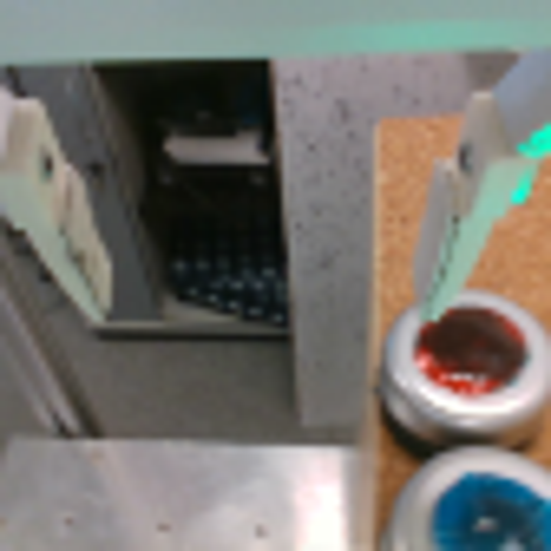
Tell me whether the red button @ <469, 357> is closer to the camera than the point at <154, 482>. yes
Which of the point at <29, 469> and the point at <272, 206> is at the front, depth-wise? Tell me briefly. the point at <29, 469>
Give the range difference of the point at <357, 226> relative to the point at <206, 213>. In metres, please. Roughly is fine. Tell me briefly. I'd say -0.6 metres.
